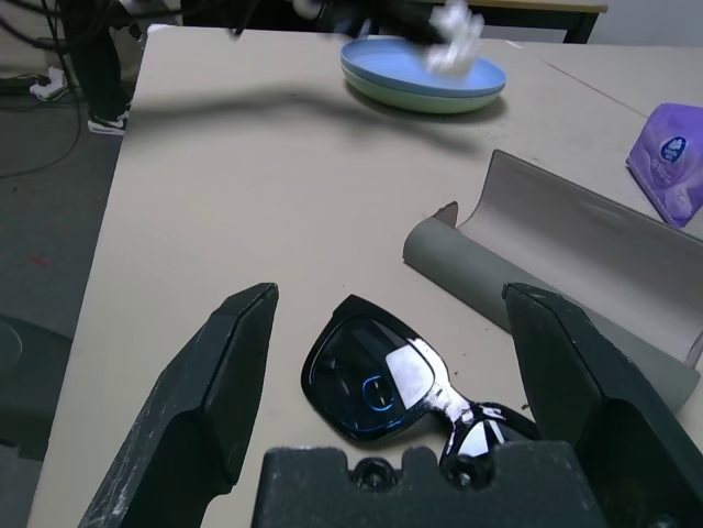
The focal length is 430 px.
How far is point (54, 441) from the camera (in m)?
0.16
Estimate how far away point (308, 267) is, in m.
0.25
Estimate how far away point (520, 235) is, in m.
0.29
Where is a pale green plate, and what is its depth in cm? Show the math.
Pixel: (424, 100)
Edges: (349, 84), (486, 105)
Span in the image = sqrt((486 - 349)^2 + (105 - 84)^2) = 139 px
True span: about 14.9 cm
Distance = focal length * true span / span in the image = 430 * 14.9 / 139 = 46.1 cm
